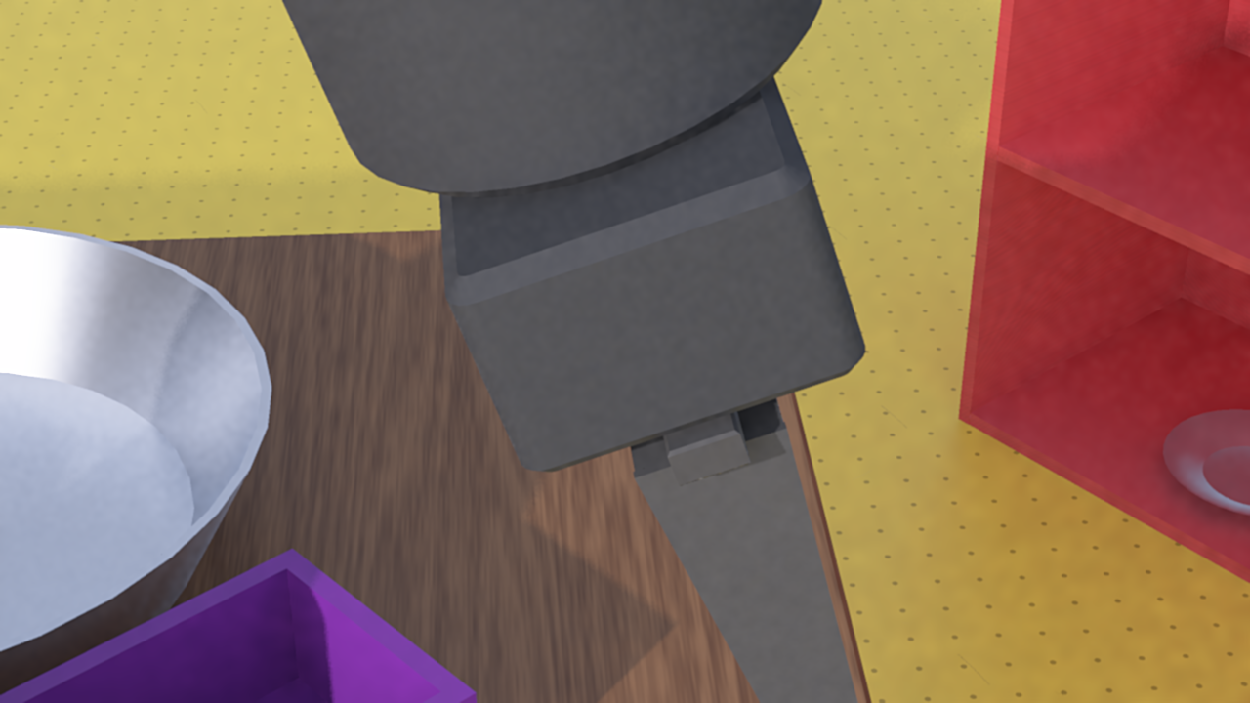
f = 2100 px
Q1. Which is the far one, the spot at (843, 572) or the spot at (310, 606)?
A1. The spot at (843, 572)

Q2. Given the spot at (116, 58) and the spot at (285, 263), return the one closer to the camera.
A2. The spot at (285, 263)

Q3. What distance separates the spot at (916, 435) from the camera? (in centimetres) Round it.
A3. About 180 cm

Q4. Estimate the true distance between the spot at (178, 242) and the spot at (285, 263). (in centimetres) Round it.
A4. About 4 cm

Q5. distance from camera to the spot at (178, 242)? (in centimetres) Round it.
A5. About 78 cm

